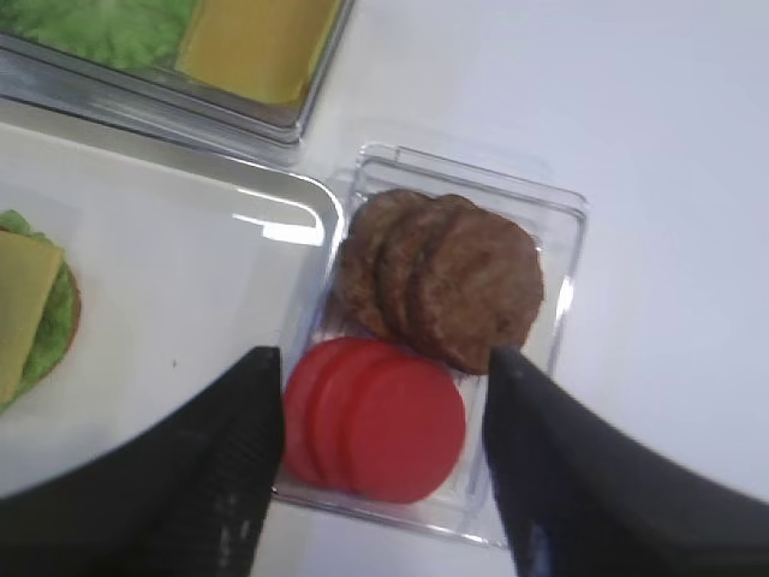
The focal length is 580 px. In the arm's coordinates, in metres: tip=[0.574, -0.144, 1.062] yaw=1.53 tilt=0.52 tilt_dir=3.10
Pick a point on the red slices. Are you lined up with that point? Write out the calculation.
Red slices: pixel (379, 422)
Spot straight below the gripper: (383, 368)
Offset right in the image ≈ -0.002 m
Offset up in the image ≈ -0.028 m
Image right, in the arm's axes = (cos(yaw), sin(yaw)) = (cos(1.53), sin(1.53)) = (0.041, 0.999)
Image up, in the arm's axes = (-sin(yaw), cos(yaw)) = (-0.999, 0.041)
Move = offset right × image right + offset up × image up = -0.002 × (0.041, 0.999) + (-0.028) × (-0.999, 0.041) = (0.028, -0.003) m
Goal = tip + move = (0.574, -0.144) + (0.028, -0.003) = (0.602, -0.147) m
Length of the move = √(0.028² + (-0.003)²) = 0.028 m
Lined up (within 0.02 m)? 0.028 ≥ 0.02, so no
